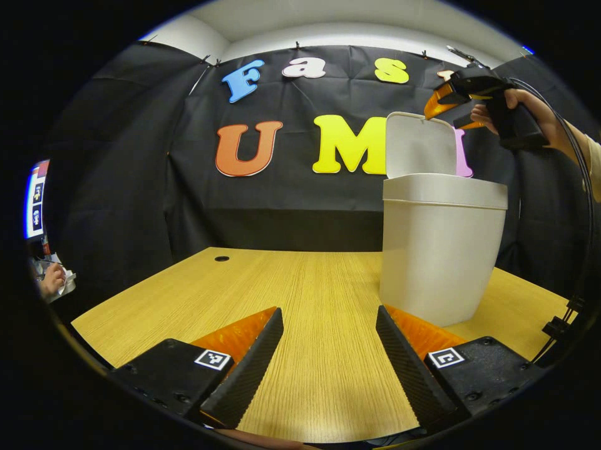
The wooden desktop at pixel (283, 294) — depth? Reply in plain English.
Maybe 410 mm.
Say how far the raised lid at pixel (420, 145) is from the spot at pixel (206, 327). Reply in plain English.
572 mm
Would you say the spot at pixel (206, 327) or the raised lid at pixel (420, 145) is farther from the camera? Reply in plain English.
The raised lid at pixel (420, 145) is deeper.
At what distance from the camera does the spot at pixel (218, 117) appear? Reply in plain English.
It's 735 mm away.
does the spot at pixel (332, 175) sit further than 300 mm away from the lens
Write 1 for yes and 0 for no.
1
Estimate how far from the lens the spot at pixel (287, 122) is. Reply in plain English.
The spot at pixel (287, 122) sits about 729 mm away.
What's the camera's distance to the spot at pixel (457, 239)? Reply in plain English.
Roughly 199 mm from the viewpoint.
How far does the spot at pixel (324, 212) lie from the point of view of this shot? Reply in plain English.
Somewhere near 705 mm.
